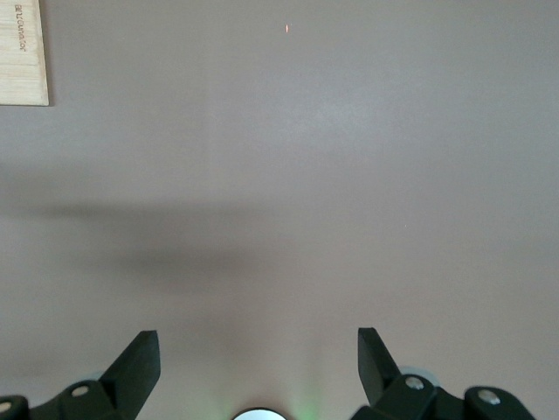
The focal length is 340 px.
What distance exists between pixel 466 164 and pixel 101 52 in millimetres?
678

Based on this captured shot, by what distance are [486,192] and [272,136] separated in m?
0.41

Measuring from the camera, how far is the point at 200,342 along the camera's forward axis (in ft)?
2.20

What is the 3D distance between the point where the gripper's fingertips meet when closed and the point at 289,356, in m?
0.57

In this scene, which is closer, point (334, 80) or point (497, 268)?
point (334, 80)

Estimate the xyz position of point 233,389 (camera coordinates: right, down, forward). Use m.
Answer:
(-0.099, 0.367, 0.691)

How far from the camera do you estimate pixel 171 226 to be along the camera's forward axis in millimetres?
629

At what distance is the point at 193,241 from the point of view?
0.64 metres

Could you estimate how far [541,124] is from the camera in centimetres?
61.0

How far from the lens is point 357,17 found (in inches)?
22.56

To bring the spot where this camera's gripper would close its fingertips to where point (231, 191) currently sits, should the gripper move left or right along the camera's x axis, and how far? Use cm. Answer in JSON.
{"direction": "left", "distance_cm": 8.2}

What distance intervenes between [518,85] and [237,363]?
0.74 meters

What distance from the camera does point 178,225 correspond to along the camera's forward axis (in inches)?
24.75

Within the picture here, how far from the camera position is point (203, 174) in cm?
61.4

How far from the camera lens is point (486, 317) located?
26.54 inches

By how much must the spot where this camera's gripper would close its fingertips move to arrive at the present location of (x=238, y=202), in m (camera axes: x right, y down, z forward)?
(-0.070, -0.076, 0.460)

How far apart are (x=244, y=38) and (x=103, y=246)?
45.4cm

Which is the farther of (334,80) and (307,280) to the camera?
(307,280)

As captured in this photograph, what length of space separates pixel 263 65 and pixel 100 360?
0.65 meters

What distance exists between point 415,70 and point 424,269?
369 mm

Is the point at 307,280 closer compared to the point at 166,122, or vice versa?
the point at 166,122

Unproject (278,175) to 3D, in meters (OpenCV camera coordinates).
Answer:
(-0.006, -0.065, 0.617)

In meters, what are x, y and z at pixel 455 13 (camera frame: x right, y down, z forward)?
(0.298, -0.339, 0.575)

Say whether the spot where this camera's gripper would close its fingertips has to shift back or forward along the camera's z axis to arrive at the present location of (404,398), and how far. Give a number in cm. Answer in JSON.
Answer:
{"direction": "back", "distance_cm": 6.5}

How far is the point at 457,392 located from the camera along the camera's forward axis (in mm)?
703
